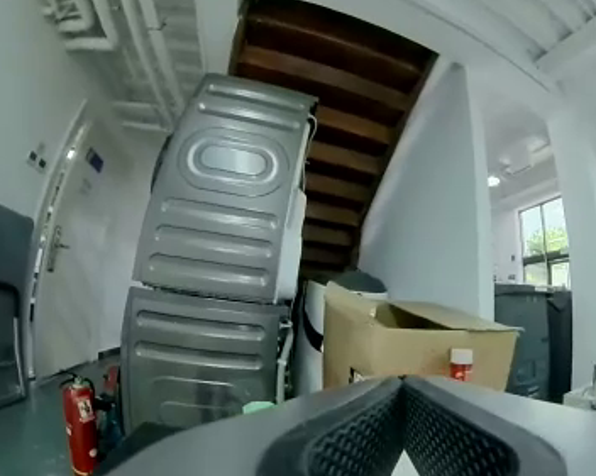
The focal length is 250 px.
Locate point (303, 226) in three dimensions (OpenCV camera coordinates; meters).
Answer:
(0.053, -0.112, 2.473)

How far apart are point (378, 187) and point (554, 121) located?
5.045 ft

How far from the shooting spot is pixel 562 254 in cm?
245.7

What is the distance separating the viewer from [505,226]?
3.52 meters

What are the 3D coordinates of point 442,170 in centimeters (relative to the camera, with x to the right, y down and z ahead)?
(82.6, -42.5, 132.1)

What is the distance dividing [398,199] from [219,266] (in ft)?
4.99

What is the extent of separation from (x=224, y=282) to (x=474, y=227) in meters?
1.05

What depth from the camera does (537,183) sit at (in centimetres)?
258.7

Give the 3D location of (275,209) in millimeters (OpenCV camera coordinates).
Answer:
(-80, -100, 924)

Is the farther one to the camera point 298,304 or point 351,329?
point 298,304

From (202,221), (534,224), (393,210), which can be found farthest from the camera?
(534,224)

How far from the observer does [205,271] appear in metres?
0.85

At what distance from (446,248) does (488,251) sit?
25.6 centimetres

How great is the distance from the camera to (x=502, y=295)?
0.96 m

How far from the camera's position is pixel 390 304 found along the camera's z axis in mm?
1109

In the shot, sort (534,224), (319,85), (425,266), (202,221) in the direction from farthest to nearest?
(534,224) → (319,85) → (425,266) → (202,221)

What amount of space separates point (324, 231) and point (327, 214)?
233 millimetres

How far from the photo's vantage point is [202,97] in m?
0.98

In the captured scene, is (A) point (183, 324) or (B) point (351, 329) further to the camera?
(A) point (183, 324)

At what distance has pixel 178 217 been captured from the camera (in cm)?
88.0

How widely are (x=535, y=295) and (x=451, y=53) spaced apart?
5.155ft

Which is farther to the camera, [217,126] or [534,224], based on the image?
[534,224]

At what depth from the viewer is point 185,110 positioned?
0.97 metres
